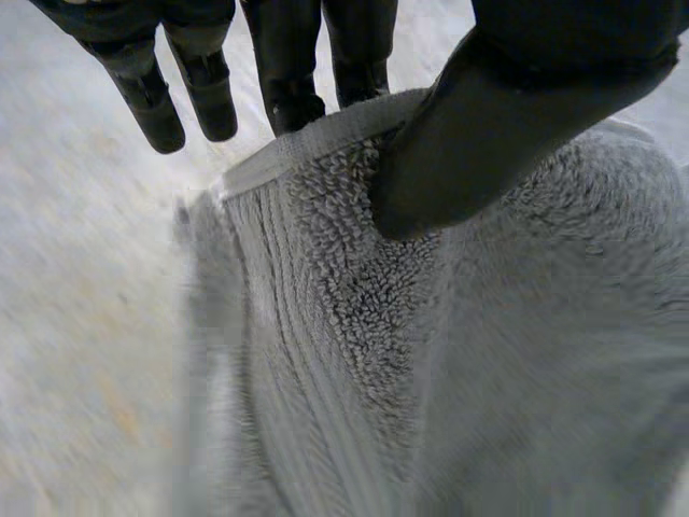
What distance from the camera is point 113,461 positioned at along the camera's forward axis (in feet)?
1.71

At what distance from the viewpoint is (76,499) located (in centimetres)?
50.3

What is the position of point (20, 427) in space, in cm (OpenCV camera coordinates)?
(-40.0, 20.3, 51.6)

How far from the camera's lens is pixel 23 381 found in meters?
0.53

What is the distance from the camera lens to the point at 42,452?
20.35 inches

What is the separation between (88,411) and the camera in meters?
0.52

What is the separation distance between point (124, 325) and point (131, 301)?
0.107ft

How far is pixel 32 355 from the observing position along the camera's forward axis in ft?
1.75

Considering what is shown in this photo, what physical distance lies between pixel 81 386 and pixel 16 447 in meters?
0.10

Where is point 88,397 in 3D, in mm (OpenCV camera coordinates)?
(-322, 171, 526)

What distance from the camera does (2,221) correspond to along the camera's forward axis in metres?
0.56

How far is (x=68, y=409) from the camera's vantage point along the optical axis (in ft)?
1.72

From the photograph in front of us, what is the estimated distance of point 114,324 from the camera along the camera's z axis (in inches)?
21.35

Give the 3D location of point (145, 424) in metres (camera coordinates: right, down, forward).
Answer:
(-0.247, 0.201, 0.518)
